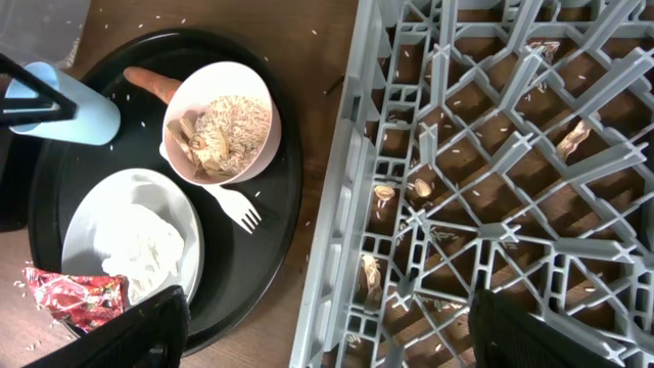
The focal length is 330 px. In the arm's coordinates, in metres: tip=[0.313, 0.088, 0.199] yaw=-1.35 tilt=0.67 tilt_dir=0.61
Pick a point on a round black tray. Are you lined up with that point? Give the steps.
Round black tray: pixel (276, 256)
Going straight down, the gripper lands at: (390, 267)
Gap right in the picture ~ -0.108 m
Gap up in the picture ~ 0.006 m
Picture right, in the arm's axes = (cos(yaw), sin(yaw)) = (cos(-1.35), sin(-1.35)) = (0.219, -0.976)
Picture up, in the arm's axes = (-sin(yaw), cos(yaw)) = (0.976, 0.219)
Move = gap right * picture right + gap up * picture up = -0.108 * (0.219, -0.976) + 0.006 * (0.976, 0.219) = (-0.018, 0.107) m
New position = tip + move = (0.313, 0.088) + (-0.018, 0.107) = (0.295, 0.195) m
Length of the move = sqrt((-0.018)**2 + 0.107**2) = 0.109 m
Lined up (within 0.02 m)? 0.109 >= 0.02, so no
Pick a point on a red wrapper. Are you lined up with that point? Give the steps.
Red wrapper: pixel (72, 291)
Going straight down, the gripper lands at: (390, 267)
Gap right in the picture ~ -0.335 m
Gap up in the picture ~ -0.036 m
Picture right, in the arm's axes = (cos(yaw), sin(yaw)) = (cos(-1.35), sin(-1.35)) = (0.219, -0.976)
Picture up, in the arm's axes = (-sin(yaw), cos(yaw)) = (0.976, 0.219)
Move = gap right * picture right + gap up * picture up = -0.335 * (0.219, -0.976) + (-0.036) * (0.976, 0.219) = (-0.109, 0.319) m
New position = tip + move = (0.313, 0.088) + (-0.109, 0.319) = (0.204, 0.407) m
Length of the move = sqrt((-0.109)**2 + 0.319**2) = 0.337 m
Lined up (within 0.02 m)? 0.337 >= 0.02, so no
